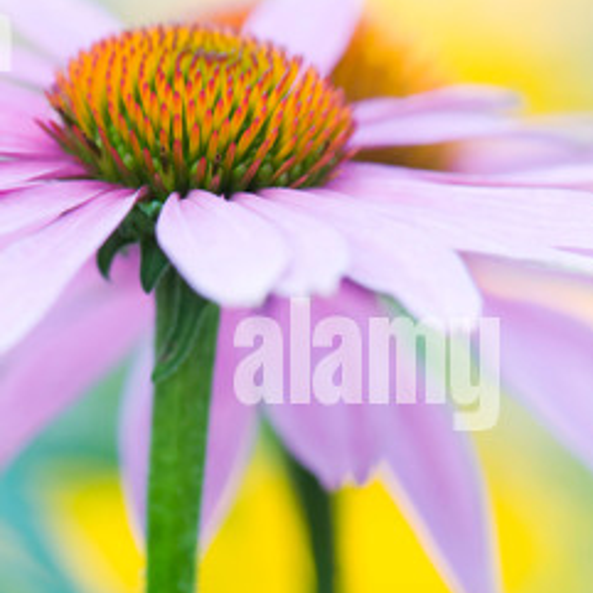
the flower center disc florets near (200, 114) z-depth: 0.257 m
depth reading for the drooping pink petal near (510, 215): 0.238 m
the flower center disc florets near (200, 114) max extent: 0.035 m
